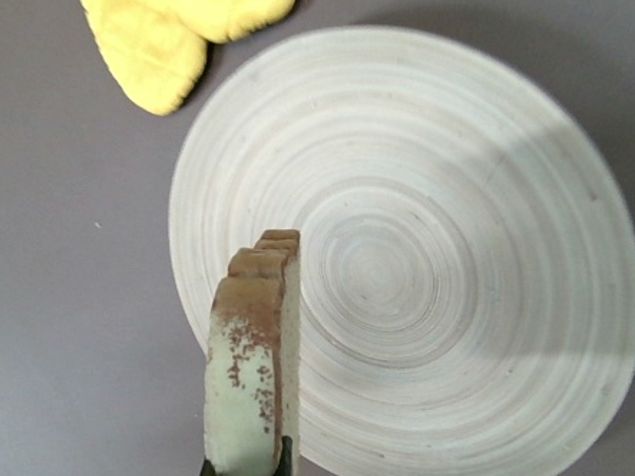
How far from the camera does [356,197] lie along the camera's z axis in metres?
0.35

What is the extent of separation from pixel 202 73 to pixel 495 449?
0.32 metres

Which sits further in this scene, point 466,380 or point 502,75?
point 466,380

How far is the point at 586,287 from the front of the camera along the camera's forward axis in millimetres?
284

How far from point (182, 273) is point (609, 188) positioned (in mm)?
282

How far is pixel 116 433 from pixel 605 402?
51.9cm

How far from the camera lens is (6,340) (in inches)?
26.71

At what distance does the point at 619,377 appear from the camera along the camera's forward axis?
0.28 metres

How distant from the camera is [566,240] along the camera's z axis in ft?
0.94

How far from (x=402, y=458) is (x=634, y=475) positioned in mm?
139

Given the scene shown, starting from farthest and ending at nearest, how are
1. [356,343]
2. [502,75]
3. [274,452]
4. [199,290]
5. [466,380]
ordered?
[199,290] → [356,343] → [466,380] → [502,75] → [274,452]

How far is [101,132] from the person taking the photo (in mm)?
469

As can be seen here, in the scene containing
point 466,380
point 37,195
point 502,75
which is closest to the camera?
point 502,75

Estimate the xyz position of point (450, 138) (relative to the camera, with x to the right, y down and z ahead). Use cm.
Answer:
(7.0, -5.2, 30.0)

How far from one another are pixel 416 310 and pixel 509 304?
0.192 feet

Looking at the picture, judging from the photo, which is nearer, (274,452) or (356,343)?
(274,452)

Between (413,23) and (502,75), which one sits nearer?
(502,75)

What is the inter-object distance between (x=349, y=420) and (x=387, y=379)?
47 millimetres

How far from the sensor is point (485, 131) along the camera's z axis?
287 mm

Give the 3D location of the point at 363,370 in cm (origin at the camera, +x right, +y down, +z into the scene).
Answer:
(3.2, 9.3, 38.7)

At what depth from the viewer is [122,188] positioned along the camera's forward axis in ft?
1.56

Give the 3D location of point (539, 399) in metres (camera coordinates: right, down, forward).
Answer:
(0.126, 0.092, 0.318)

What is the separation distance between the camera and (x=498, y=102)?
0.27m
